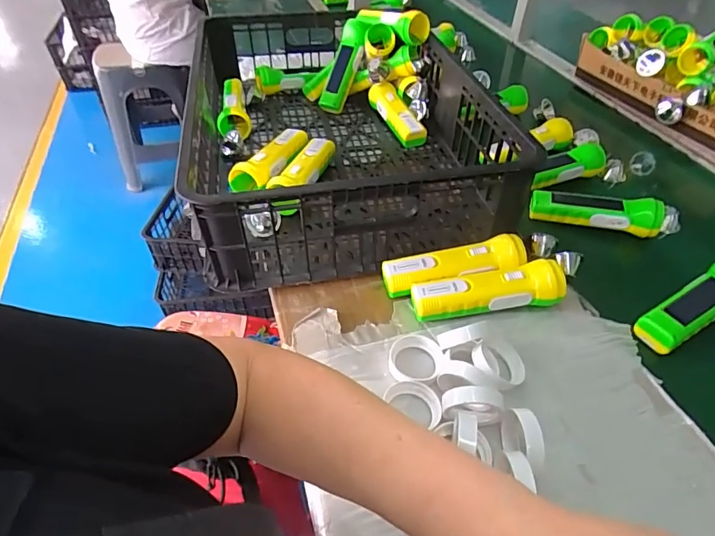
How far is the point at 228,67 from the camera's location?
807 mm

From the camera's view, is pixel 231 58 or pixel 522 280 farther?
pixel 231 58

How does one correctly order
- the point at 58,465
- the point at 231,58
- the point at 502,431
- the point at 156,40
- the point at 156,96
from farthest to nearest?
the point at 156,96 → the point at 156,40 → the point at 231,58 → the point at 502,431 → the point at 58,465

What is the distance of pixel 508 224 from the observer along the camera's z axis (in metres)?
0.514

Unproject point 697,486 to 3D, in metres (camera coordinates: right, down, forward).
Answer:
(0.271, 0.174, 0.359)

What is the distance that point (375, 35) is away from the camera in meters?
0.713

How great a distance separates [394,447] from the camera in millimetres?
259

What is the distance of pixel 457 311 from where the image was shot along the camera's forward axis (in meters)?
0.481

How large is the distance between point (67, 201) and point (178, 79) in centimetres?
89.6

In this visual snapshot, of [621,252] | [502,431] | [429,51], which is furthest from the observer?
[429,51]

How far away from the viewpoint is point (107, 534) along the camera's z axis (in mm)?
170

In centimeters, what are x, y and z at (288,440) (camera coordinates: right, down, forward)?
(-4.4, 10.8, 28.8)

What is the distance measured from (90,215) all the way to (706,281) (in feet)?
6.802

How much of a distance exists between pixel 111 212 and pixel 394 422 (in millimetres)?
1936

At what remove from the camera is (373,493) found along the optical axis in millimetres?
254

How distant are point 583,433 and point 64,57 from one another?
183.0 centimetres

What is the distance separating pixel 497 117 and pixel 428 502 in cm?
45.8

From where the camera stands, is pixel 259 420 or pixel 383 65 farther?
pixel 383 65

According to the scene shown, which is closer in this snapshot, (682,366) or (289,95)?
(682,366)

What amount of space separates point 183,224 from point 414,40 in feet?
3.264

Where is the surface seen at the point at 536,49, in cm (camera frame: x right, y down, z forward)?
(35.1, -42.8, 89.3)

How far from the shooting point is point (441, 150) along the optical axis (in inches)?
28.25

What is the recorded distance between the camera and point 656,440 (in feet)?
1.279
